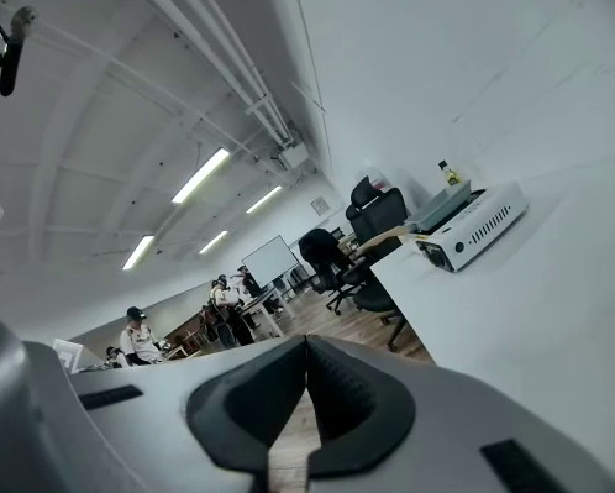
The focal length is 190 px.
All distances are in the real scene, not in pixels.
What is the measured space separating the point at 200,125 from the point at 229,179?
6.021 feet

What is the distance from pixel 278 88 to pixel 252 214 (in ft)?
10.841

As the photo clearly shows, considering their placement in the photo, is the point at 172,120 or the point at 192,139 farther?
the point at 192,139

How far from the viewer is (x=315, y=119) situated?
7.672 ft

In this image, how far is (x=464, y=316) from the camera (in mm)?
231

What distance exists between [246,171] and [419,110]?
14.919 ft

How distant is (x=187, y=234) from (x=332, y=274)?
478.5 cm

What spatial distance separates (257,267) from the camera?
4855 mm

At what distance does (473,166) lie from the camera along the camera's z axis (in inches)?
23.18

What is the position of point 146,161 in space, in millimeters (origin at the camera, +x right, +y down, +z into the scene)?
(-2726, -1440, 2419)

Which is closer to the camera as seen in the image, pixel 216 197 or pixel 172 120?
pixel 172 120

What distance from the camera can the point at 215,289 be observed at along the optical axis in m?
2.837

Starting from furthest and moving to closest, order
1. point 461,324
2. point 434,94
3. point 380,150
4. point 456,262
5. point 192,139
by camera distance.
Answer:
point 192,139
point 380,150
point 434,94
point 456,262
point 461,324

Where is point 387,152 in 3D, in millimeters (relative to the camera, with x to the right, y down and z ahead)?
(608, -720, 1275)

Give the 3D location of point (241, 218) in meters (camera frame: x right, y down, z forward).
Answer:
(-1.900, -0.817, 5.167)

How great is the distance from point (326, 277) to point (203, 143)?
322.7cm

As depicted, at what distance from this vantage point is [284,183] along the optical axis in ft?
16.862

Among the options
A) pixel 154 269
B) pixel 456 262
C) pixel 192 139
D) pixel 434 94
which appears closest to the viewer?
pixel 456 262

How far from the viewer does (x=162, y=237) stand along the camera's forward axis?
4.410 metres

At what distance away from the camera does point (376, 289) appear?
1375 mm

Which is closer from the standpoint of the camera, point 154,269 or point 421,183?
point 421,183

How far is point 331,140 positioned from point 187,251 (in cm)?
489.6

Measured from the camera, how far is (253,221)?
16.948 ft
